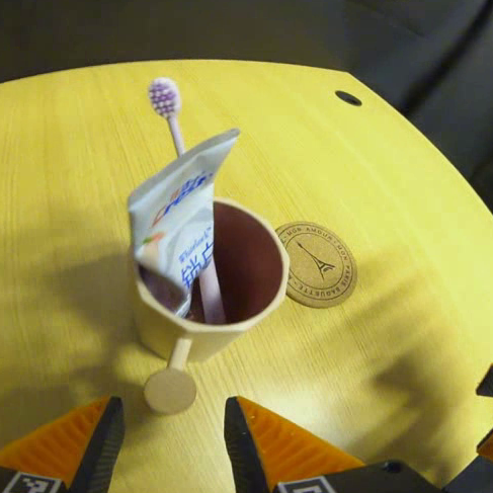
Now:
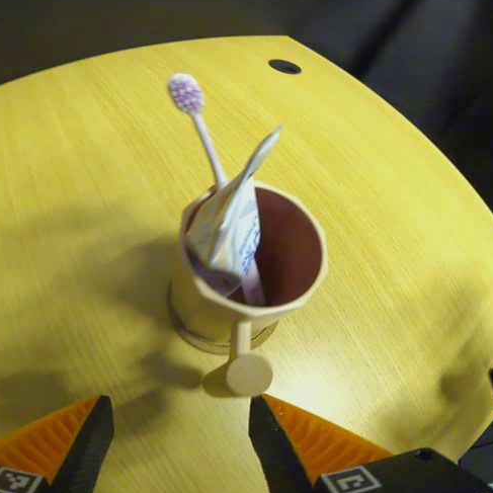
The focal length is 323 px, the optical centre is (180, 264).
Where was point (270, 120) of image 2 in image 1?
[340, 144]
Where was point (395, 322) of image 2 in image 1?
[435, 305]
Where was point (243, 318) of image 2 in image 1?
moved
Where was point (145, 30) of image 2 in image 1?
[241, 48]
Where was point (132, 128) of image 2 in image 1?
[235, 122]
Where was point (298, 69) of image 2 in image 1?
[359, 102]
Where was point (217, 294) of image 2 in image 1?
moved
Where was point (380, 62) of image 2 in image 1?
[426, 106]
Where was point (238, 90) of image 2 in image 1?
[313, 113]
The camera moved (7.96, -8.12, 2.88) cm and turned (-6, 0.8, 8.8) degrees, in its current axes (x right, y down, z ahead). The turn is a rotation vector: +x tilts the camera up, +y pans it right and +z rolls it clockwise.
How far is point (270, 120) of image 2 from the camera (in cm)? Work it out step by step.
Same point in image 1: (340, 144)
Lens distortion: too large to triangulate
Depth ≈ 33.4 cm
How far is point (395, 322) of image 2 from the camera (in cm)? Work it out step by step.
Same point in image 1: (435, 305)
Lens distortion: too large to triangulate
Depth ≈ 24.8 cm
